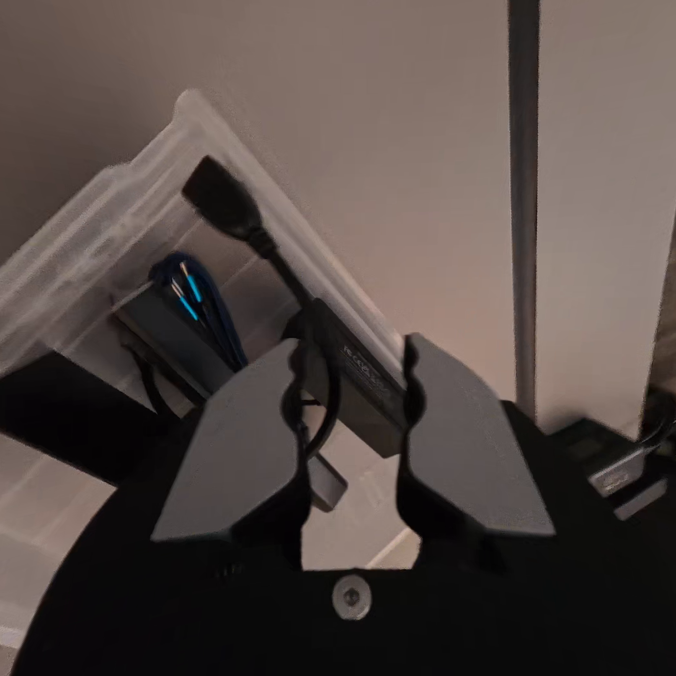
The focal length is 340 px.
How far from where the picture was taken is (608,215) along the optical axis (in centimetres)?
28.5

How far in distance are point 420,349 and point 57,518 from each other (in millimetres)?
282

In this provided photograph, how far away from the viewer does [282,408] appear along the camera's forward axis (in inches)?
3.68

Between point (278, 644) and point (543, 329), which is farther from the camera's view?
point (543, 329)

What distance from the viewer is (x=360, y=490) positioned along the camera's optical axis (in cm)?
30.2

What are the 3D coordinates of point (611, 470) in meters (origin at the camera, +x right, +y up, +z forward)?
(0.261, -0.127, 0.297)

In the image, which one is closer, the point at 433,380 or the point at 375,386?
the point at 433,380

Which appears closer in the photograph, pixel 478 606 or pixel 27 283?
pixel 478 606

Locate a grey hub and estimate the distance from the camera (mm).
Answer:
(172,335), 179 mm

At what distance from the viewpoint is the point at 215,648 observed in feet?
0.142

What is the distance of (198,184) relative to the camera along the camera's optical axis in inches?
5.14

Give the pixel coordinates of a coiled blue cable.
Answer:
(211, 291)

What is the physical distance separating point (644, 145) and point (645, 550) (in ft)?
2.283

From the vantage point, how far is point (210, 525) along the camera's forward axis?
6.3cm

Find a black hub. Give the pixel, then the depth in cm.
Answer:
[359,387], 19.3 cm

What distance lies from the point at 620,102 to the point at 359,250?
0.232m

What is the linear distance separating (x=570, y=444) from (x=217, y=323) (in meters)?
0.357

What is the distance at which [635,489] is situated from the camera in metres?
0.310

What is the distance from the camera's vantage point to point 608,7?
23.6 cm

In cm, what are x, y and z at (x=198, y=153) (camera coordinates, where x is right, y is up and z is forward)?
(-5.1, 6.7, 13.3)
